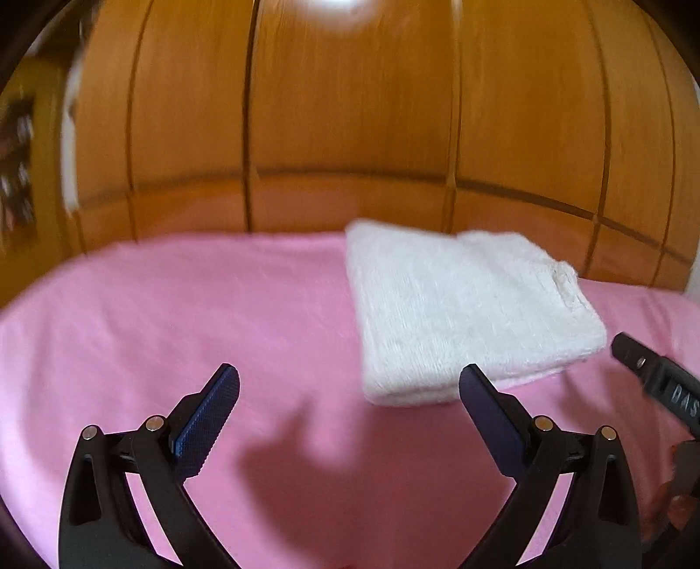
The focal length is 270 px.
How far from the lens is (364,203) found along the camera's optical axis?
495mm

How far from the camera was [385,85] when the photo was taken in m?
0.381

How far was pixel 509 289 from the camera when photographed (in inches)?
7.46

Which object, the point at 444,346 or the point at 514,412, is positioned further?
the point at 444,346

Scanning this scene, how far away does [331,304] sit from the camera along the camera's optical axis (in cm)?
26.8

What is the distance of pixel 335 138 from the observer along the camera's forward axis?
44.3 cm

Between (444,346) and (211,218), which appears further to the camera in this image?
(211,218)

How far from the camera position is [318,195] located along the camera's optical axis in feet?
1.634

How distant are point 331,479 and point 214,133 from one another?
61.7 centimetres

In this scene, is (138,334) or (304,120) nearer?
(138,334)

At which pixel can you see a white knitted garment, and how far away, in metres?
(464,307), 0.173 metres

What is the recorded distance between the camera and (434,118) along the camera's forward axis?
0.402m

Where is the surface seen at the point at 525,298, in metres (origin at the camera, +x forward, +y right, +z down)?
(0.184, 0.137, 0.005)

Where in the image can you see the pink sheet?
[197,307]

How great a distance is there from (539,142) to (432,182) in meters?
0.256

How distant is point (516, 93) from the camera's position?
0.344 m

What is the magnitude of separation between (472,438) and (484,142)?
19.34 inches

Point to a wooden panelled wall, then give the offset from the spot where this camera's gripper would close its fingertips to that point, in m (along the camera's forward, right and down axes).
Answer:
(350, 131), offset (0.304, -0.004, -0.330)

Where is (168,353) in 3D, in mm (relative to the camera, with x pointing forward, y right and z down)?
(178, -150, 50)

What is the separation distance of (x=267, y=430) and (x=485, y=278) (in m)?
0.190
